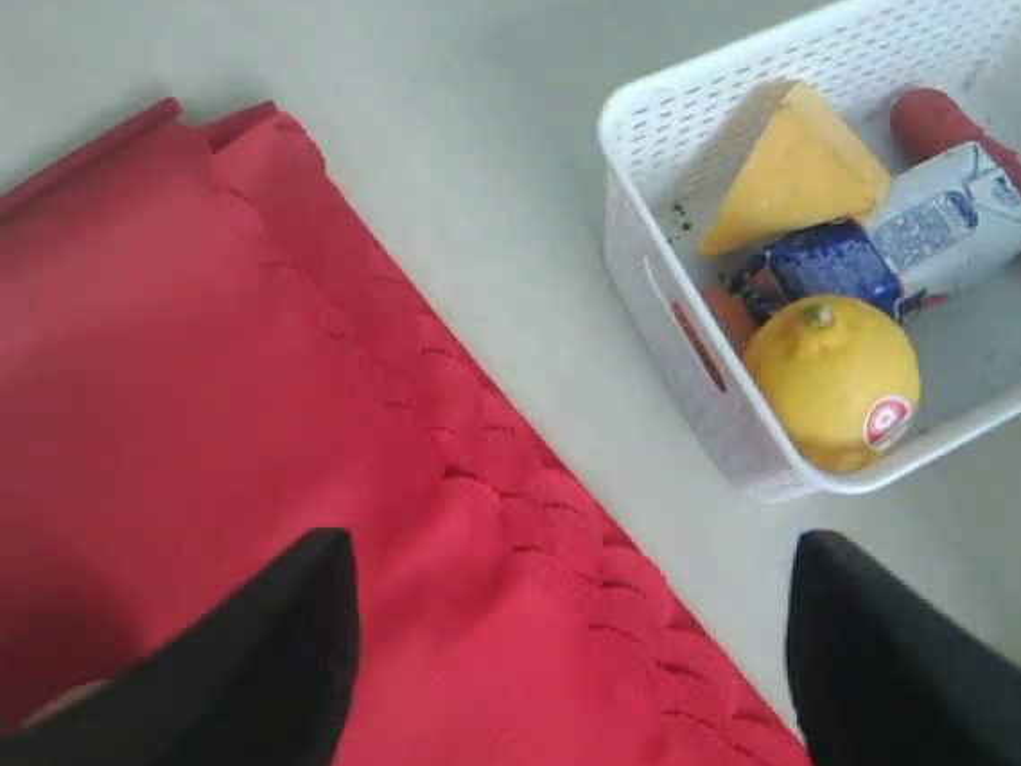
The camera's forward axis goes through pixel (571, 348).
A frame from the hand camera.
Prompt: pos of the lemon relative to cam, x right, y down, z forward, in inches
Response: (2.9, 0.2, 9.9)

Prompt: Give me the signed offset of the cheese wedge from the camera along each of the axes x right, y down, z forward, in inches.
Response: (3.3, -2.4, 12.3)

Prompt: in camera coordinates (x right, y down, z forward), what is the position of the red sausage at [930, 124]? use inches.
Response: (5.7, -3.6, 14.2)

